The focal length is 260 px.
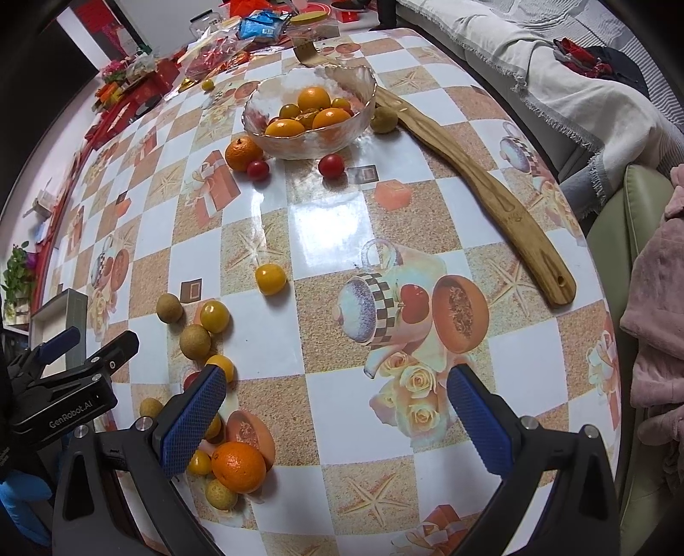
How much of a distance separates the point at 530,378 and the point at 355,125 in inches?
9.07

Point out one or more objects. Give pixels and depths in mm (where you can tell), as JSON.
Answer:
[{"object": "glass bowl", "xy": [273, 141]}, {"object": "mandarin", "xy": [242, 153], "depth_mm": 206}, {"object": "orange", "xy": [239, 466], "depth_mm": 132}, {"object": "long wooden shoehorn", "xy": [491, 183], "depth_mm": 170}]

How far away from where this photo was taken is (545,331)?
0.145 m

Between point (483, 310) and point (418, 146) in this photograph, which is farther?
point (418, 146)

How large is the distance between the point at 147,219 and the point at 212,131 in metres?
0.137

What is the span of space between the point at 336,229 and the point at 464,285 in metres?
0.102

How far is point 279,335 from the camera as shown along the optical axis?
0.592 feet

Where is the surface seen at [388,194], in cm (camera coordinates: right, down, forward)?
(4.2, -7.8, 19.6)

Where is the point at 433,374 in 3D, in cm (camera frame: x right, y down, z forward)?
(6.3, 5.3, 15.6)

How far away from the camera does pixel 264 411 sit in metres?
0.168

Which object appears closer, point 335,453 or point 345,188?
point 335,453

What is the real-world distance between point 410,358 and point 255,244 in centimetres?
14.5

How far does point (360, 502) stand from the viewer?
13.9 cm

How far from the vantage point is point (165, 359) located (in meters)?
0.192

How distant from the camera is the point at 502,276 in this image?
16.3 centimetres

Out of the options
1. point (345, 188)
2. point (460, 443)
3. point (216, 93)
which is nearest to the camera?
point (460, 443)

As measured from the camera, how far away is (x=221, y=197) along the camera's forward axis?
0.226m

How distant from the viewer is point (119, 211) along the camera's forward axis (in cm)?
26.6
